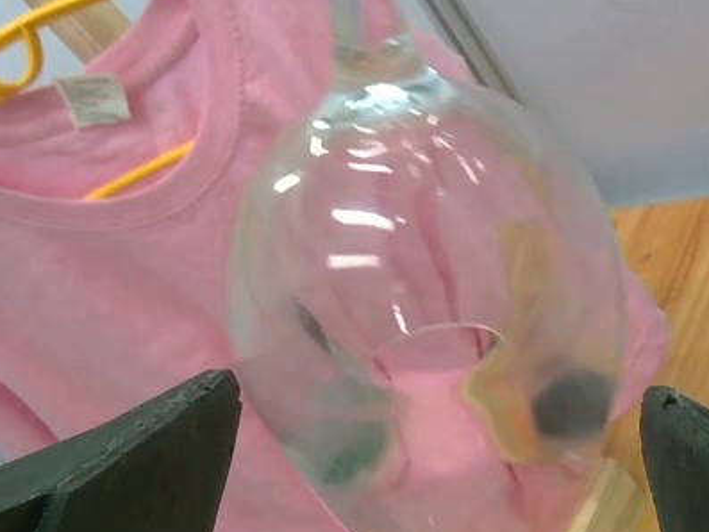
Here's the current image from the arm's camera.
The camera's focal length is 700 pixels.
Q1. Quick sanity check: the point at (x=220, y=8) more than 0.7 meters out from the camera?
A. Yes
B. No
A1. B. No

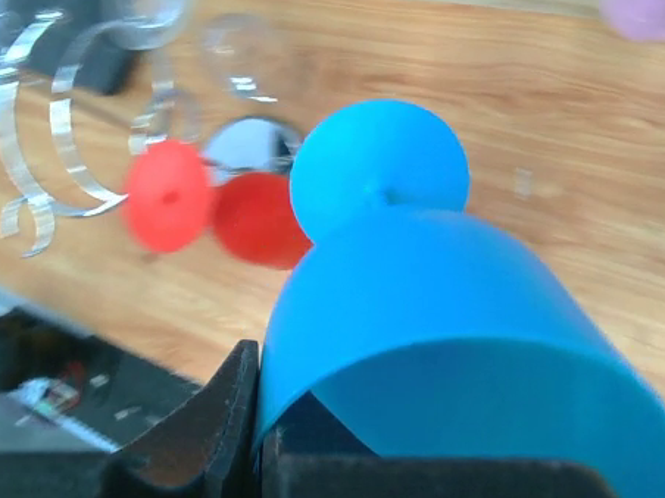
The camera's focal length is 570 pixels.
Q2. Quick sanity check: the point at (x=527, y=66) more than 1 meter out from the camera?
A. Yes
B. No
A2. B. No

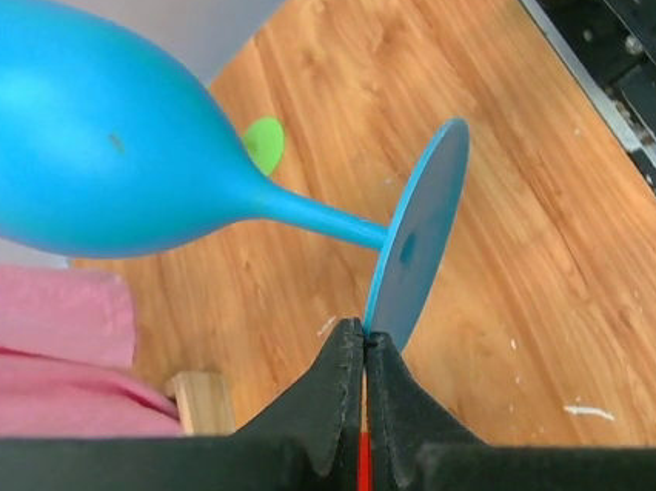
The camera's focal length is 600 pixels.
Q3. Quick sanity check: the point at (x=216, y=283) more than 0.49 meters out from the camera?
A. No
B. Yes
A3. B. Yes

